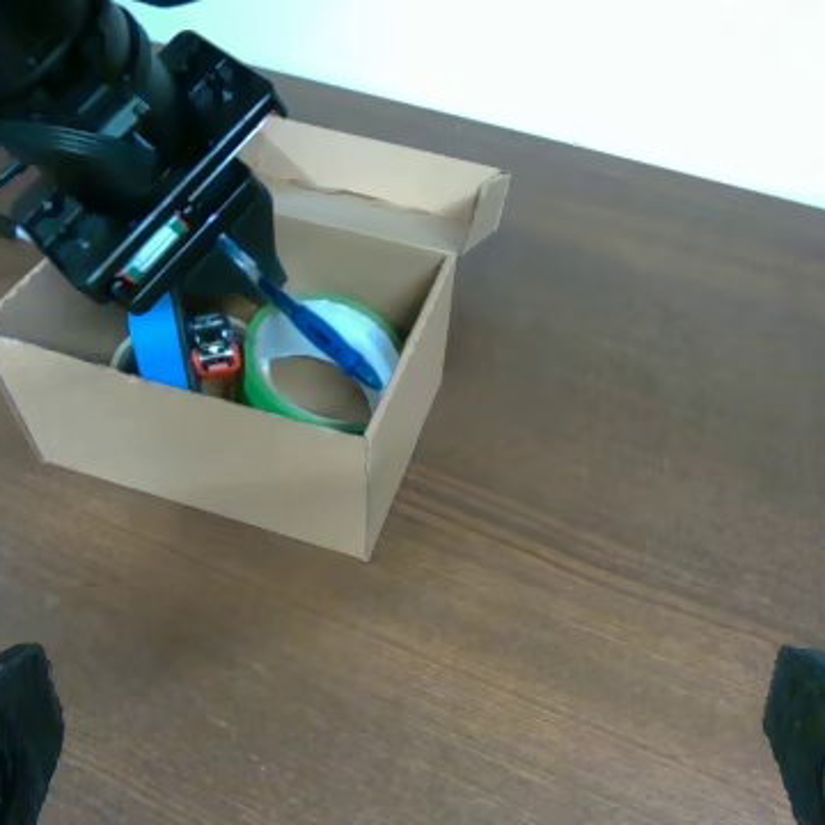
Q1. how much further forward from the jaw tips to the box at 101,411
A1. about 24.5 cm

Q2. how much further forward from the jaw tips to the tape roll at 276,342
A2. about 30.6 cm

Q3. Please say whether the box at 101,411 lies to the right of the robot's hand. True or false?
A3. false

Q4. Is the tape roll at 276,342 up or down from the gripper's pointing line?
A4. down

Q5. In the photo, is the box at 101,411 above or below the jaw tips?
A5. above

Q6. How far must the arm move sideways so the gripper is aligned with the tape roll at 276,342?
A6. left by 7.9 cm

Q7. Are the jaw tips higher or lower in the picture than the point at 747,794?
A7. higher

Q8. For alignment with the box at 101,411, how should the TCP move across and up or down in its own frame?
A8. left by 15.2 cm, then down by 7.5 cm

